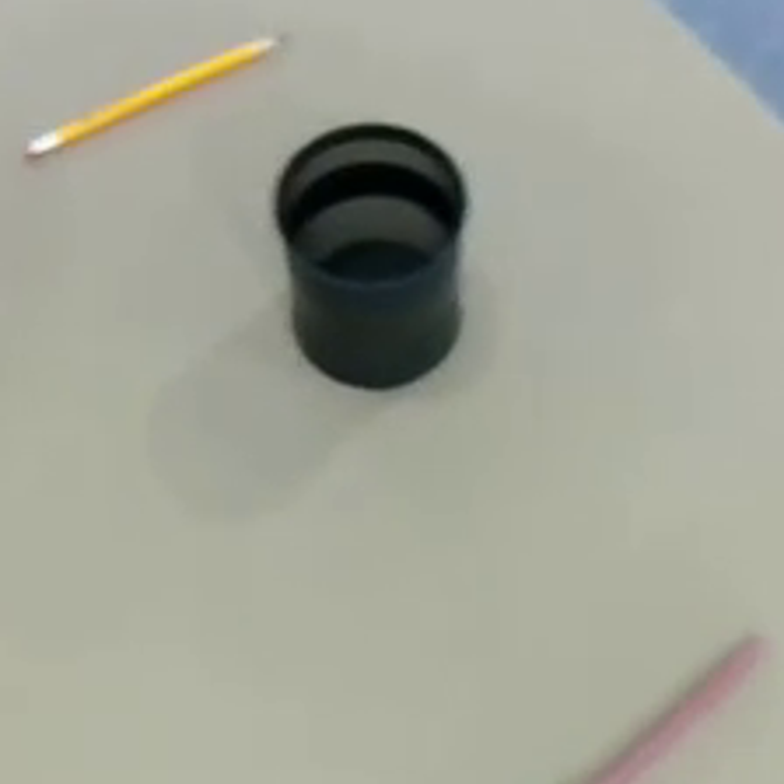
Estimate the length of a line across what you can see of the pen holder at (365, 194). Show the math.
True size ≈ 11.9 cm
Edges: (371, 127), (371, 386)
Size in the image = 386 - 127 = 259 px
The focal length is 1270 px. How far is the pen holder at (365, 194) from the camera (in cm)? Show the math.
Depth = focal length * true size / size in the image = 1270 * 11.9 / 259 = 58.4 cm
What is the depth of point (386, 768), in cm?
54.0
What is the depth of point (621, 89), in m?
0.648
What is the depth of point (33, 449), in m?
0.601
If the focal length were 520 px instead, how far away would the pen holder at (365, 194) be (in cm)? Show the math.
Depth = focal length * true size / size in the image = 520 * 11.9 / 259 = 23.9 cm
